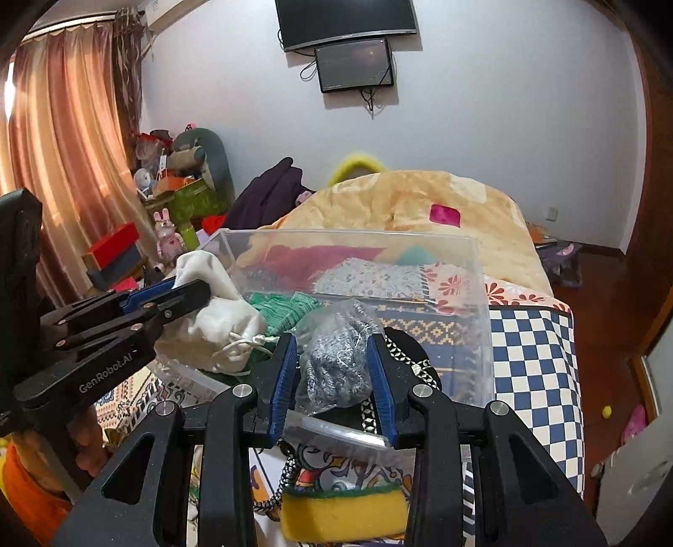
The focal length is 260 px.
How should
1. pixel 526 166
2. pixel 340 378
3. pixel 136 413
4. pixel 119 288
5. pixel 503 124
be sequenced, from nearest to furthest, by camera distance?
pixel 340 378 → pixel 136 413 → pixel 119 288 → pixel 503 124 → pixel 526 166

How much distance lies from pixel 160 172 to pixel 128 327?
1.822 m

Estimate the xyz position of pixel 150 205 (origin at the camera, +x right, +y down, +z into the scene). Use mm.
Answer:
(-1182, -488, 1386)

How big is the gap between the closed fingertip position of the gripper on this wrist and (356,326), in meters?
0.024

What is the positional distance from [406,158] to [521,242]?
0.998 metres

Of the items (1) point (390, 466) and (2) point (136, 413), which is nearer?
(1) point (390, 466)

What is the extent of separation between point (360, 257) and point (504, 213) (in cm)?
61.1

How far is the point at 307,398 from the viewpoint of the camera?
11.8cm

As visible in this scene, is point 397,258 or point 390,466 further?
point 397,258

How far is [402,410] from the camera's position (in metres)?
0.071

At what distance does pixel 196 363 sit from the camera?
15.4 cm

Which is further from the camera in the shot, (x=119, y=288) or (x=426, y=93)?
(x=426, y=93)

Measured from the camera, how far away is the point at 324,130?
1344 mm

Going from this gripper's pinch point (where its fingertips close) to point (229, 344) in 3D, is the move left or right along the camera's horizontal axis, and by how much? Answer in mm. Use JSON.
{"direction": "left", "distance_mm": 62}

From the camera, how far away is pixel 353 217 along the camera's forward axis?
0.704 m

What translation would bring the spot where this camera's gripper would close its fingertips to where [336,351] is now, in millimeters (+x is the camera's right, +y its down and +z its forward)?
(3, 1, 1)

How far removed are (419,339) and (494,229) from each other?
0.540 meters

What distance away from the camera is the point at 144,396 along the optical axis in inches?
7.65

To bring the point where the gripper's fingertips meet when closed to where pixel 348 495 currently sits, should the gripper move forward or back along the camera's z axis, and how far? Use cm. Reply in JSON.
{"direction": "back", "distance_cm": 3.4}

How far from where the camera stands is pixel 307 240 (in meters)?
0.238

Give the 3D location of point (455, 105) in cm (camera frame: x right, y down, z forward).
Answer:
(68.4, -93.6, 104.5)

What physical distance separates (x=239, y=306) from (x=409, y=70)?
4.868 feet

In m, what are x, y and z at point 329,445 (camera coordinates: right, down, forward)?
(0.000, 0.096, 0.129)

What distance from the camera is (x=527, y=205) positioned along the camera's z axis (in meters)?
1.228

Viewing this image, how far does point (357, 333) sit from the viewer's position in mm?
141

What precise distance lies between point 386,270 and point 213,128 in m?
1.836

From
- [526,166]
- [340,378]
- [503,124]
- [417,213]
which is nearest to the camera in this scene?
[340,378]
